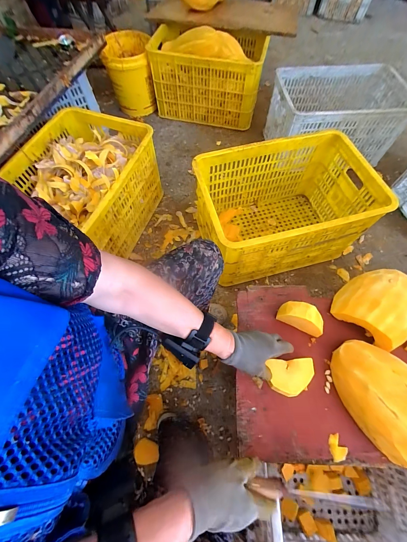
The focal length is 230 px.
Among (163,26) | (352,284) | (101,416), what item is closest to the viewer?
(101,416)

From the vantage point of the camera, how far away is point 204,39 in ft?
2.510

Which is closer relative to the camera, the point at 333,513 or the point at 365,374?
the point at 365,374

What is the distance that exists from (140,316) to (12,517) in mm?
211

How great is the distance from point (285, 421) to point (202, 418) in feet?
1.015

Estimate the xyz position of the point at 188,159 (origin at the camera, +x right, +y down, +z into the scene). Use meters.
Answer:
(-0.067, -0.495, 1.022)

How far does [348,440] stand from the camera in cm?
41.7

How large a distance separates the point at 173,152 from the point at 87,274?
0.958 meters

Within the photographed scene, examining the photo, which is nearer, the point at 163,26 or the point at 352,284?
the point at 352,284

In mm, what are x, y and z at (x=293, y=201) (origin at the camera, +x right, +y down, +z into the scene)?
(372, -291, 955)

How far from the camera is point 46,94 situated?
73.7 cm

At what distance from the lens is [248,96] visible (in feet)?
3.157

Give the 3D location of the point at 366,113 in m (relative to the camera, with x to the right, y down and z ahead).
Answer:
(0.581, -0.563, 0.821)

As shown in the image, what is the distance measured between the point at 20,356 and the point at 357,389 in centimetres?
50.3

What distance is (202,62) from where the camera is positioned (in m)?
0.837

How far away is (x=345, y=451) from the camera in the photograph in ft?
1.335

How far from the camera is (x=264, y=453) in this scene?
40.6 centimetres

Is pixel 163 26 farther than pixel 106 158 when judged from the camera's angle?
Yes

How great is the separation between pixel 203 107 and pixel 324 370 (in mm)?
1090

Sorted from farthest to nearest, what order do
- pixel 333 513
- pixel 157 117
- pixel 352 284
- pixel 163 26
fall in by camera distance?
1. pixel 157 117
2. pixel 163 26
3. pixel 333 513
4. pixel 352 284

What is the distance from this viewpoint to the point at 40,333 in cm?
19.7

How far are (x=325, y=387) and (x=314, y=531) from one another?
402 millimetres

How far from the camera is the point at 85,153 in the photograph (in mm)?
660
